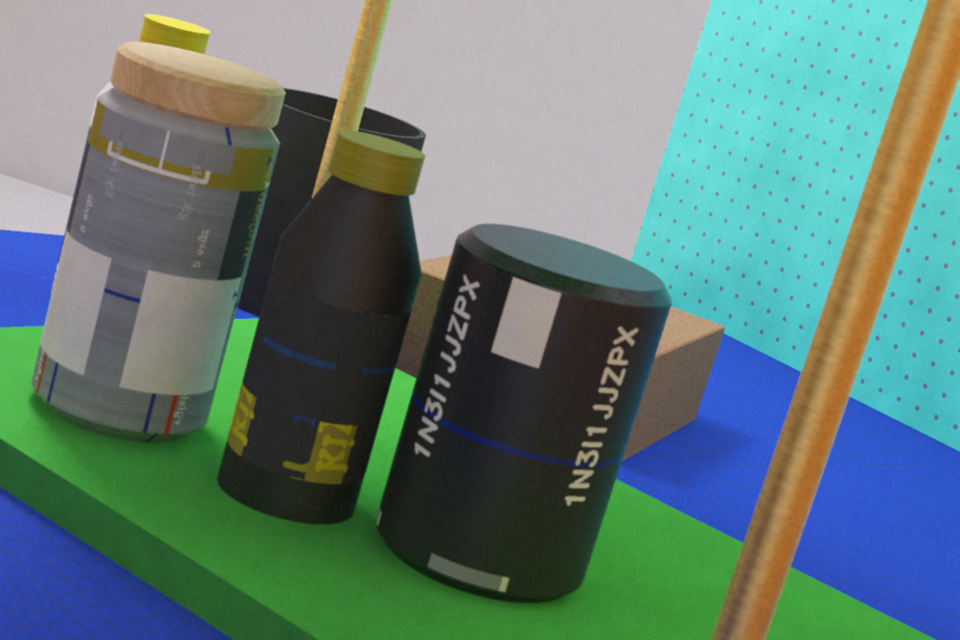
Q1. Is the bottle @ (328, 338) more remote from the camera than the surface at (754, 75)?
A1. no

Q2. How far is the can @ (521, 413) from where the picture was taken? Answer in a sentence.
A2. The depth is 56.8 cm.

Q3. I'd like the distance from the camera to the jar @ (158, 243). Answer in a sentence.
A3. It's roughly 60.8 cm from the lens.

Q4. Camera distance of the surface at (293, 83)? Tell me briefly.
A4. 430.0 cm.

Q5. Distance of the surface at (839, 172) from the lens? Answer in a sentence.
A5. The camera is 111.8 cm from the surface at (839, 172).

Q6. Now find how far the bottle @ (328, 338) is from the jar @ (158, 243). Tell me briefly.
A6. 7.0 cm or so.

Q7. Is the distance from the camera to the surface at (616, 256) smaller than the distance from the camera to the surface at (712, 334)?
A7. yes

